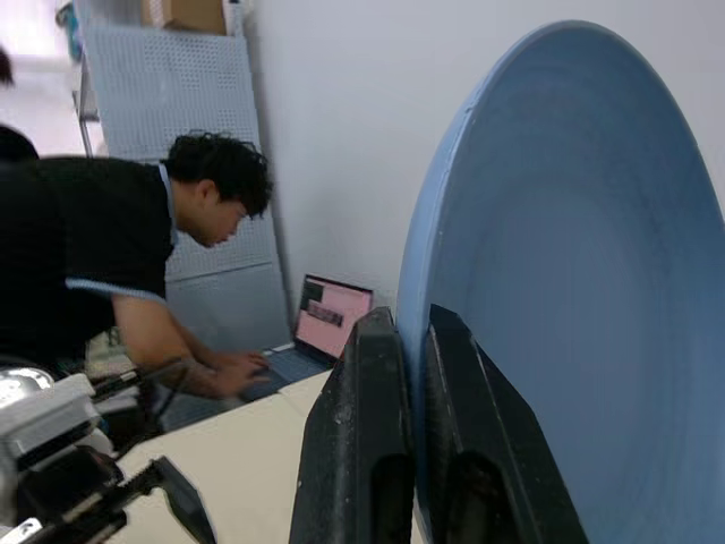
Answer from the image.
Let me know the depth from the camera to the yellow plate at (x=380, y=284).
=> There isn't a yellow plate in this view.
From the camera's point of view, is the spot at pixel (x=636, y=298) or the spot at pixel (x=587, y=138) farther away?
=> The spot at pixel (x=636, y=298).
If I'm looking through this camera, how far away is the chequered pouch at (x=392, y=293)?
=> I can't tell, because I don't see any chequered pouch.
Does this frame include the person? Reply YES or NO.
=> YES.
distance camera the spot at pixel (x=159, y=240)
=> 35.7 inches.
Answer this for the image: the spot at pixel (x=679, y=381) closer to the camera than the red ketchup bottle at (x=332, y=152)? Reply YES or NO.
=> I can't spot any red ketchup bottle.
